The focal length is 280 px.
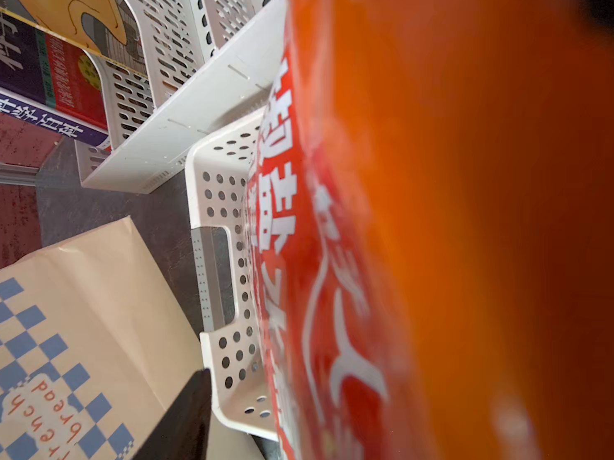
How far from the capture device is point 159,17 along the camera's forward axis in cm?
27.1

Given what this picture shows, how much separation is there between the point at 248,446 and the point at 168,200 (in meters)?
0.28

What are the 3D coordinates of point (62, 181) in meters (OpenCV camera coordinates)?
(-0.513, -0.095, 0.519)

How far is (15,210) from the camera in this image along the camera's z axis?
58.6 centimetres

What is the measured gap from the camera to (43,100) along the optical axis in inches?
9.13

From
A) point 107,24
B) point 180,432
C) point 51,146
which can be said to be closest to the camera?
point 180,432

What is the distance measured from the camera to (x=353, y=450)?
71 millimetres

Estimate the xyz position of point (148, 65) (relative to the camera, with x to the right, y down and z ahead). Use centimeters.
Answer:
(-14.7, -14.2, 23.9)

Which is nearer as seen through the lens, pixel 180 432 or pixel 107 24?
pixel 180 432

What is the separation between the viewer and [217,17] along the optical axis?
214 millimetres

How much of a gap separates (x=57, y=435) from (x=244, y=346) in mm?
134

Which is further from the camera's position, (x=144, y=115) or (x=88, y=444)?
(x=144, y=115)

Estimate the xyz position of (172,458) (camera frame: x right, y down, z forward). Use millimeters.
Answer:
(-30, 48, 59)

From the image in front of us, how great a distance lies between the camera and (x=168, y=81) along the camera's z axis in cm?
25.9

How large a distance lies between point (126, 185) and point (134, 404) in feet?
0.83

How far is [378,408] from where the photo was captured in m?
0.07

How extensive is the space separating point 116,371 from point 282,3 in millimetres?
263

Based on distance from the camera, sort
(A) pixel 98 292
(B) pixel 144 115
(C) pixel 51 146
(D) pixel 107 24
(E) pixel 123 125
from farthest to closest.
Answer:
(C) pixel 51 146, (B) pixel 144 115, (E) pixel 123 125, (D) pixel 107 24, (A) pixel 98 292

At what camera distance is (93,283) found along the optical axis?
0.20 metres

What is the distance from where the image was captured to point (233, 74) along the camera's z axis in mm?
221

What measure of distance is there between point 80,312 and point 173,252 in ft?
0.57

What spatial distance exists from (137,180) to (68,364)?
0.23 meters
